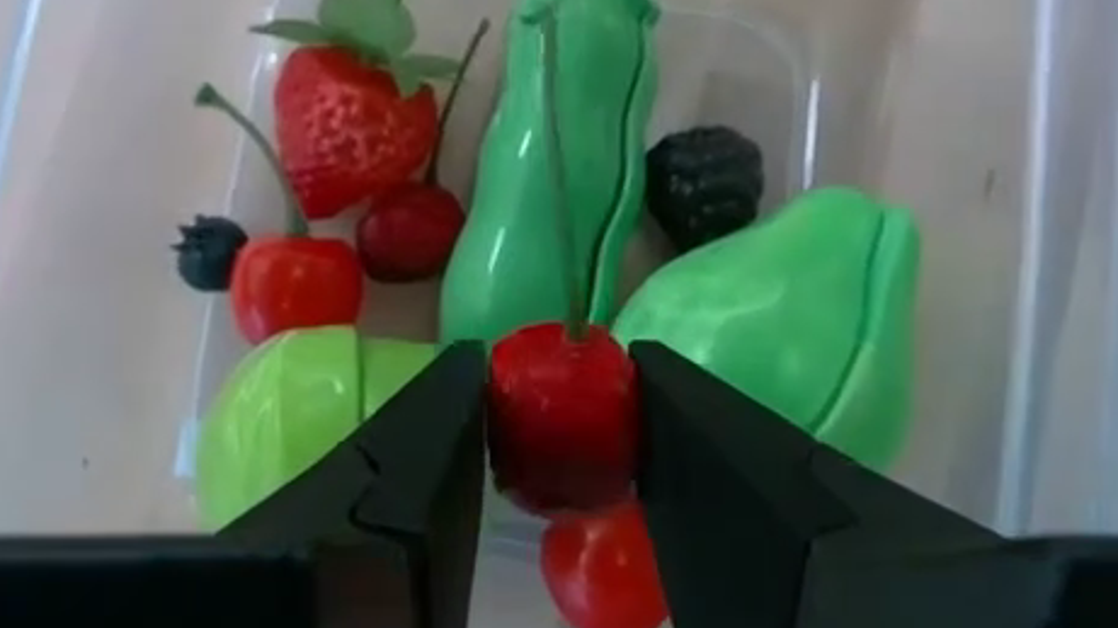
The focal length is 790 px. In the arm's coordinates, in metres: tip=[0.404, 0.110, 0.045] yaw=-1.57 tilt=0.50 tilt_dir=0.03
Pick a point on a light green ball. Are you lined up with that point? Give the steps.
Light green ball: at (292, 418)
Where the gripper would land: (571, 381)
Gap right in the picture ≈ -0.044 m
Gap up in the picture ≈ -0.007 m
Picture right, in the arm's axes = (cos(yaw), sin(yaw)) = (cos(-1.57), sin(-1.57)) = (0.001, -1.000)
Picture up, in the arm's axes = (-sin(yaw), cos(yaw)) = (1.000, 0.001)
Move = gap right × picture right + gap up × picture up = -0.044 × (0.001, -1.000) + (-0.007) × (1.000, 0.001) = (-0.007, 0.044) m
Goal = tip + move = (0.404, 0.110) + (-0.007, 0.044) = (0.397, 0.154) m
Length of the move = √((-0.007)² + 0.044²) = 0.045 m
Lined up (within 0.02 m)? 0.045 ≥ 0.02, so no
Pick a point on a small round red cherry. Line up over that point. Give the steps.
Small round red cherry: at (561, 415)
Where the gripper would land: (571, 381)
Gap right in the picture ≈ -0.002 m
Gap up in the picture ≈ -0.004 m
Picture right, in the arm's axes = (cos(yaw), sin(yaw)) = (cos(-1.57), sin(-1.57)) = (0.001, -1.000)
Picture up, in the arm's axes = (-sin(yaw), cos(yaw)) = (1.000, 0.001)
Move = gap right × picture right + gap up × picture up = -0.002 × (0.001, -1.000) + (-0.004) × (1.000, 0.001) = (-0.004, 0.002) m
Goal = tip + move = (0.404, 0.110) + (-0.004, 0.002) = (0.400, 0.112) m
Length of the move = √((-0.004)² + 0.002²) = 0.004 m
Lined up already (within 0.02 m)? 0.004 < 0.02, so yes
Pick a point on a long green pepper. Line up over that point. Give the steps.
Long green pepper: at (561, 141)
Where the gripper would land: (571, 381)
Gap right in the picture ≈ 0.001 m
Gap up in the picture ≈ 0.042 m
Picture right, in the arm's axes = (cos(yaw), sin(yaw)) = (cos(-1.57), sin(-1.57)) = (0.001, -1.000)
Picture up, in the arm's axes = (-sin(yaw), cos(yaw)) = (1.000, 0.001)
Move = gap right × picture right + gap up × picture up = 0.001 × (0.001, -1.000) + 0.042 × (1.000, 0.001) = (0.042, -0.001) m
Goal = tip + move = (0.404, 0.110) + (0.042, -0.001) = (0.446, 0.109) m
Length of the move = √(0.042² + (-0.001)²) = 0.042 m
Lined up already (within 0.02 m)? 0.042 ≥ 0.02, so no
